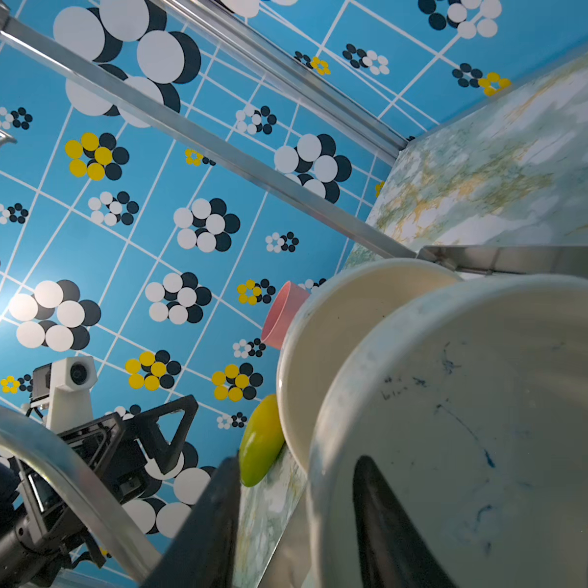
Input: If this image were a map with north pointing up, which of the pink cup at (x=292, y=295) or the yellow-green fruit at (x=263, y=439) would lie further north?
Output: the pink cup
Input: If this photo were flipped upside down, would the pink cup at (x=292, y=295) appear below the yellow-green fruit at (x=263, y=439)?
Output: yes
